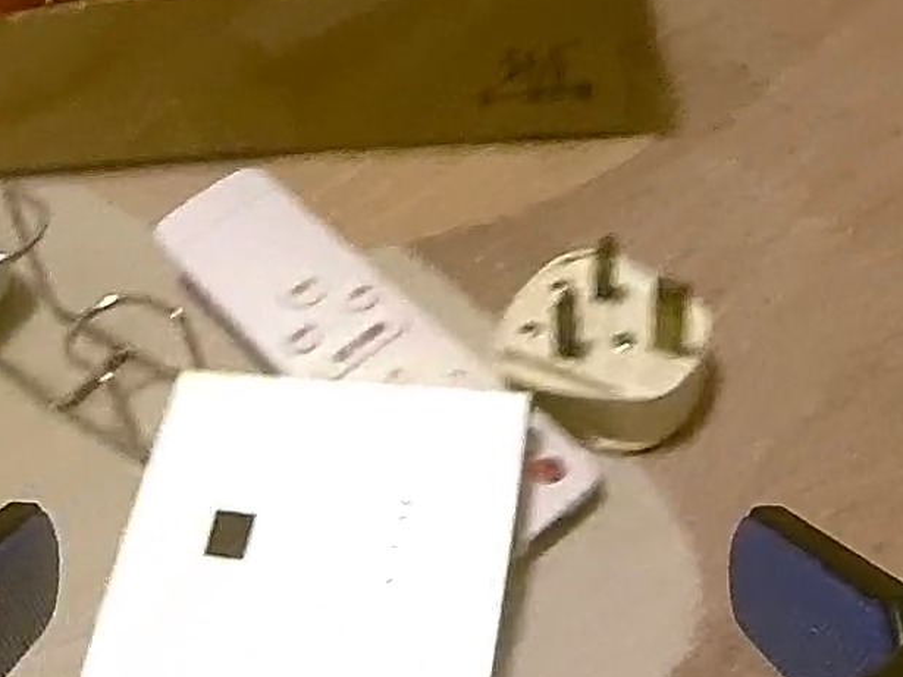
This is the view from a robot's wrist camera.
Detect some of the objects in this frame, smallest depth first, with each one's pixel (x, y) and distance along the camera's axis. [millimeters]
white power adapter: [614, 348], 260 mm
white remote control: [307, 303], 288 mm

